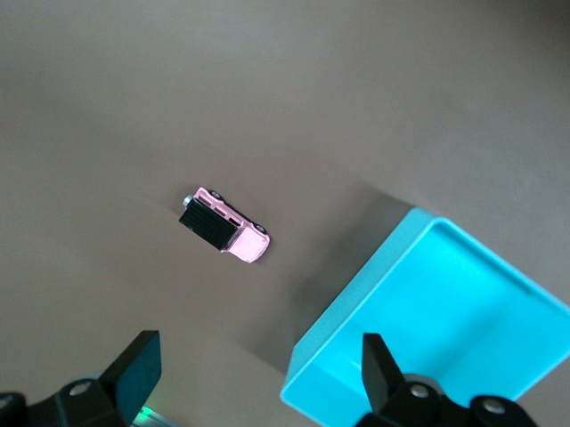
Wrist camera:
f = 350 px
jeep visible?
yes

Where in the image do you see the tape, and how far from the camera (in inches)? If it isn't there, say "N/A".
N/A

